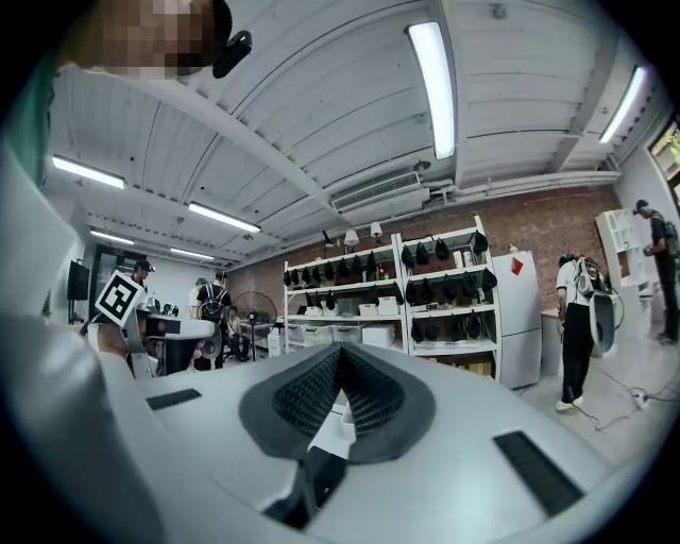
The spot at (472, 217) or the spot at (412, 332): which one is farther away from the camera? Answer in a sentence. The spot at (472, 217) is farther.
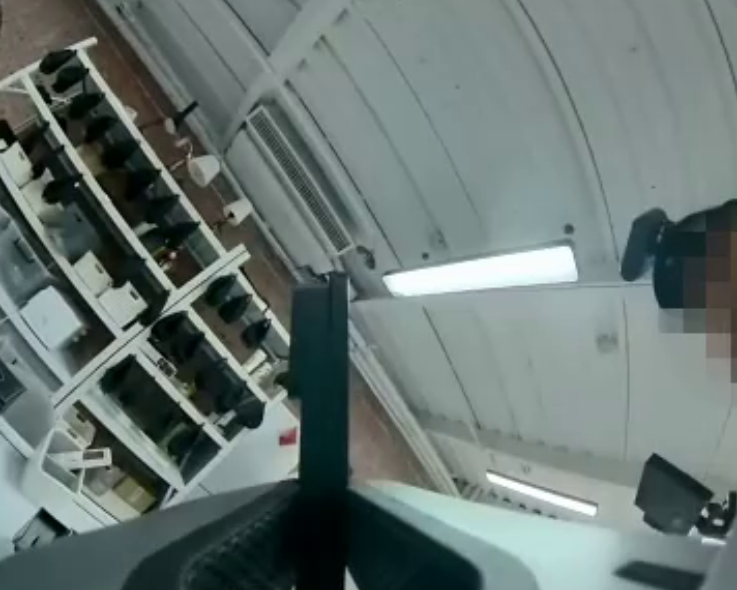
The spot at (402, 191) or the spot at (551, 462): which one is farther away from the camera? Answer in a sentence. The spot at (551, 462) is farther.
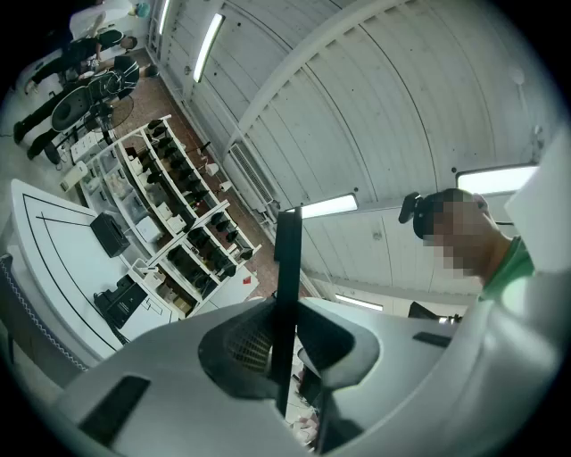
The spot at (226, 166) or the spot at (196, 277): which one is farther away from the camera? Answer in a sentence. The spot at (226, 166) is farther.
